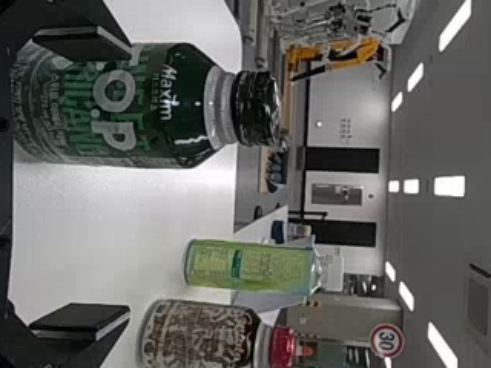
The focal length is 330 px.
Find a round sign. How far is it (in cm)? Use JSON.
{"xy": [387, 336], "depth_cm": 455.5}
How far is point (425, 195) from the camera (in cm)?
660.3
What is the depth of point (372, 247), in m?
11.041
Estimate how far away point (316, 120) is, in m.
11.363
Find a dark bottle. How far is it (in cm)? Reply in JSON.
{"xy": [200, 335], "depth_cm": 28.7}
